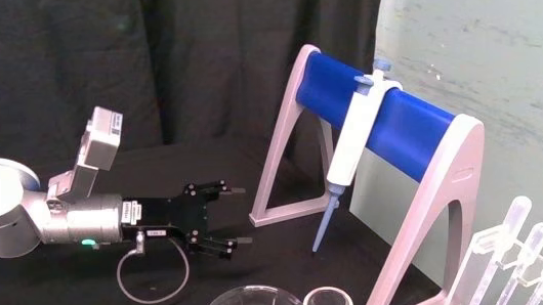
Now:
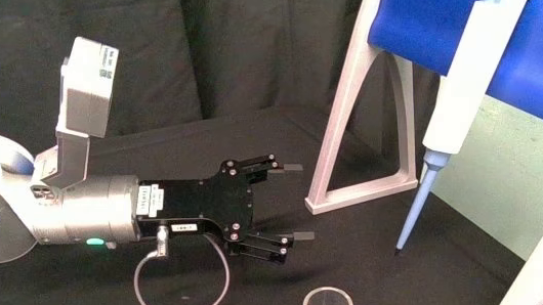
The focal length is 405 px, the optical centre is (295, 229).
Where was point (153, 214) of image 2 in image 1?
[133, 222]
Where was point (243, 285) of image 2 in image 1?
[199, 276]
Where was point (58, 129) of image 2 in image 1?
[78, 164]
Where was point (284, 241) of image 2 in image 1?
[230, 243]
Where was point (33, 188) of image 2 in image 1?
[48, 202]
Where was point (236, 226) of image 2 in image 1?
[195, 232]
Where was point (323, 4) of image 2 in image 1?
[268, 55]
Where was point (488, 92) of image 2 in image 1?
[366, 146]
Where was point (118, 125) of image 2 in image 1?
hidden
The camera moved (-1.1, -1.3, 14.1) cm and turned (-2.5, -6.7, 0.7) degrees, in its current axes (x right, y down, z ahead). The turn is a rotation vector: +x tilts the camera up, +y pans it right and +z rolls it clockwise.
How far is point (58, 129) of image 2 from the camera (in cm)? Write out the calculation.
Same point in image 1: (78, 164)
Lens distortion: small
Corrected for the turn = (78, 164) rotated by (2.5, 6.7, -0.7) degrees = (133, 152)
Shift in x = 133 - 58 = 75 px
Pixels from centre = 133 - 295 = -162 px
Depth = (focal length · move right - pixels from centre · move ahead) / shift = (405 · (-1.1) - (-162) · 14.1) / 75 = (-445.5 - (-2284.2)) / 75 = 1838.7 / 75 = 24.5 cm
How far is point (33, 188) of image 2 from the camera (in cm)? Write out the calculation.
Same point in image 1: (48, 202)
Lens distortion: small
Corrected for the turn = (48, 202) rotated by (2.5, 6.7, -0.7) degrees = (108, 189)
Shift in x = 108 - 33 = 75 px
Pixels from centre = 108 - 295 = -187 px
Depth = (focal length · move right - pixels from centre · move ahead) / shift = (405 · (-1.1) - (-187) · 14.1) / 75 = (-445.5 - (-2636.7)) / 75 = 2191.2 / 75 = 29.2 cm
